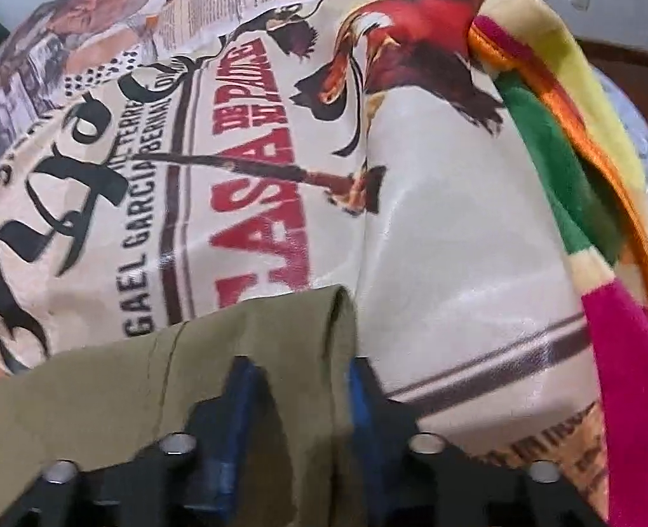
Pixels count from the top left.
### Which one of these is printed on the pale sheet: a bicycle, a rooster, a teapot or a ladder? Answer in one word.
Rooster

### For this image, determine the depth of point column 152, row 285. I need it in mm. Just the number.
145

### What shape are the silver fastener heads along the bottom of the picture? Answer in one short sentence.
They are round.

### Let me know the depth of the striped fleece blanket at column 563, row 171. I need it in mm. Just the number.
167

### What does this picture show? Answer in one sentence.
A black gripper is at an olive-green cloth, in front of a pale sheet printed with lettering and a red bird, with a multicoloured striped fabric on the right.

